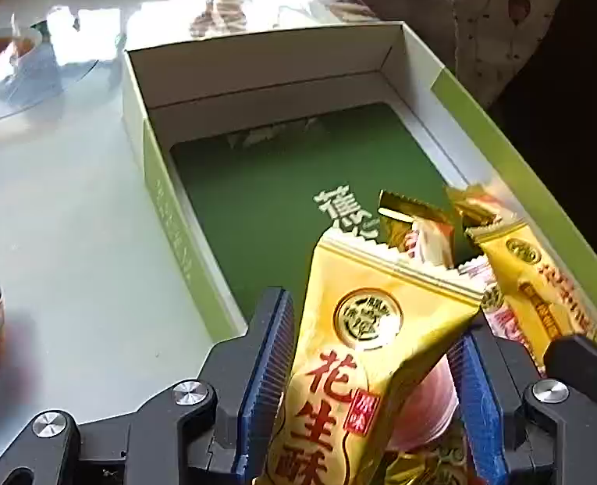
- So how far away from us is point (148, 184) in this picture?
- 0.176 m.
- How far does point (515, 217) lie from the point of view of this shot?
- 0.194 m.
- Need depth of point (12, 401) from the camera.
- 0.131 m.
